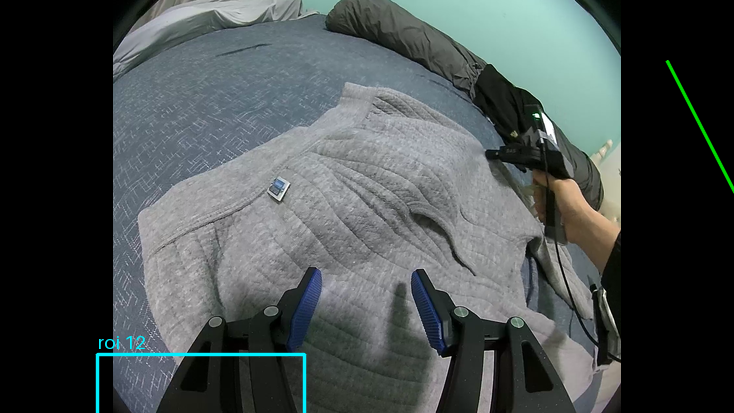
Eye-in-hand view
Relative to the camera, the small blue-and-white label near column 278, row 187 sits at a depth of 12 cm.
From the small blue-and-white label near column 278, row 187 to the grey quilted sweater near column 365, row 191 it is 6 cm.
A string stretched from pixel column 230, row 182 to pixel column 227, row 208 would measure 2 cm.
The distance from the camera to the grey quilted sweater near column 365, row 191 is 13 cm.
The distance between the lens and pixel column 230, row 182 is 12 cm.
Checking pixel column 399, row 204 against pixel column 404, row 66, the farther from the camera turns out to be pixel column 404, row 66.
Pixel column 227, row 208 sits 11 cm from the camera.
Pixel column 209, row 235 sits 9 cm from the camera.
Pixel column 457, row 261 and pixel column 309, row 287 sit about 13 cm from each other.
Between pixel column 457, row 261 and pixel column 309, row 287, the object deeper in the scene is pixel column 457, row 261.
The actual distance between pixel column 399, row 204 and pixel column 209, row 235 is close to 12 cm.
